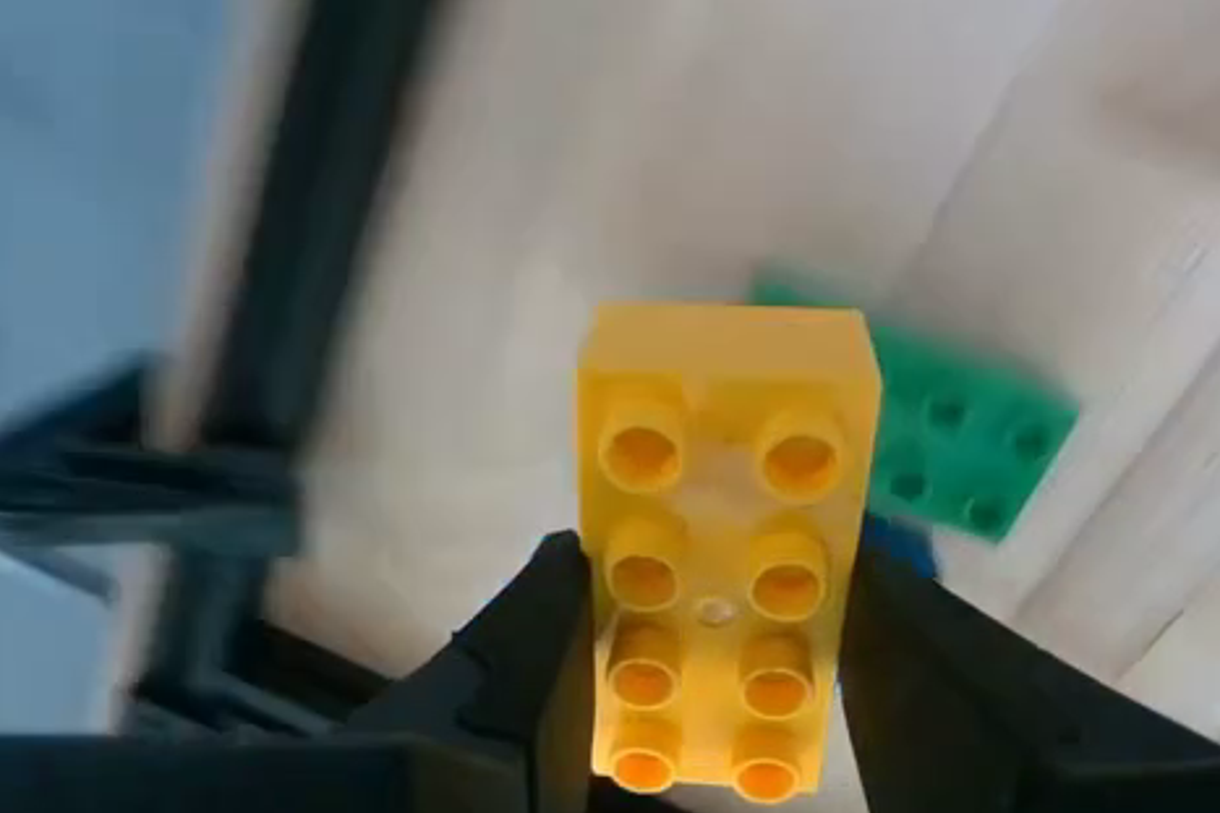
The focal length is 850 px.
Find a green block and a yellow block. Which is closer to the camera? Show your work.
Green block: pixel (973, 435), depth ≈ 15.5 cm
Yellow block: pixel (724, 550), depth ≈ 9.5 cm
Comparison: 9.5 < 15.5
Answer: yellow block
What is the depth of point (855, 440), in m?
0.088
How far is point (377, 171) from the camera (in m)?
0.159
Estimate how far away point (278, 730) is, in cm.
20.8
